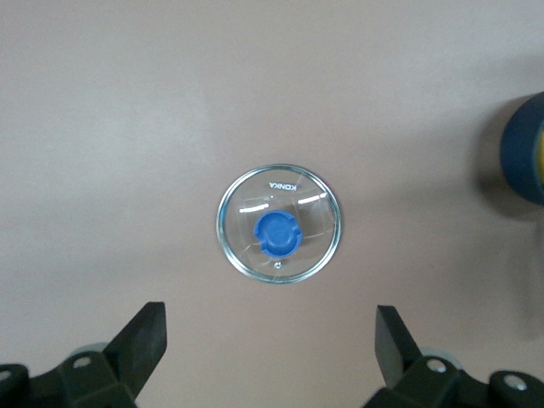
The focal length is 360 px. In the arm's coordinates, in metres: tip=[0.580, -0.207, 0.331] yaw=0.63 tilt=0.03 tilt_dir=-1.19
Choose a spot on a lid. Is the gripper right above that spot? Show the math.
Lid: at (279, 224)
Where the gripper would land: (287, 213)
Error right in the picture ~ -0.011 m
Error up in the picture ~ -0.015 m
Picture right, in the arm's axes = (cos(yaw), sin(yaw)) = (cos(0.63), sin(0.63)) = (0.808, 0.589)
Picture up, in the arm's axes = (-sin(yaw), cos(yaw)) = (-0.589, 0.808)
Move = error right * picture right + error up * picture up = -0.011 * (0.808, 0.589) + (-0.015) * (-0.589, 0.808) = (0.000, -0.019) m
Target = tip + move = (0.580, -0.207) + (0.000, -0.019) = (0.580, -0.226) m
Distance to move = sqrt(0.000**2 + (-0.019)**2) = 0.019 m
Lined up (within 0.02 m)? 0.019 < 0.02, so yes
